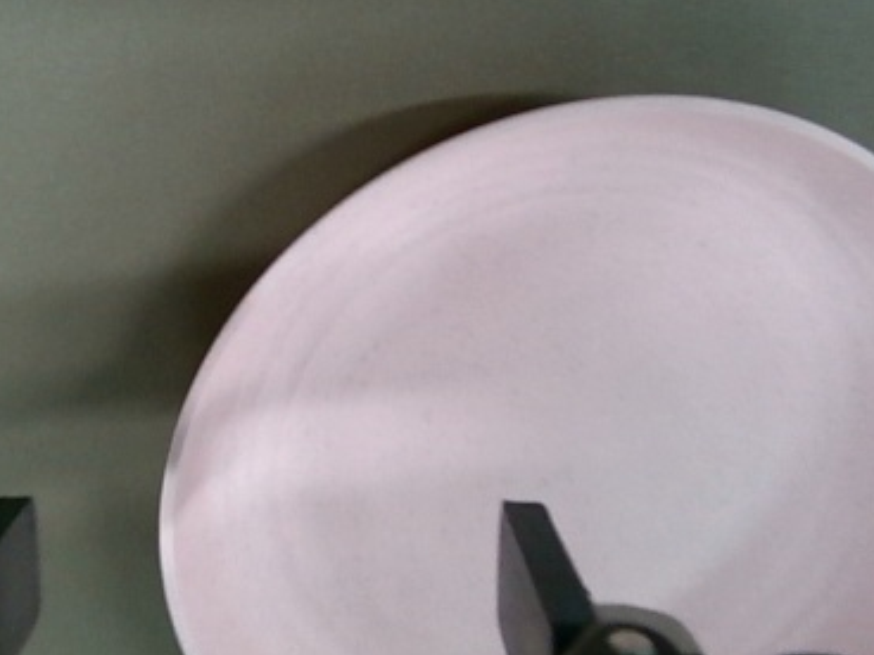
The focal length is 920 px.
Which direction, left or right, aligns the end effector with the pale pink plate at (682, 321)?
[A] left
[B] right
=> [B]
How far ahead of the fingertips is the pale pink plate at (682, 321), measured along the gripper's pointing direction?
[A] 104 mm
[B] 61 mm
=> [B]
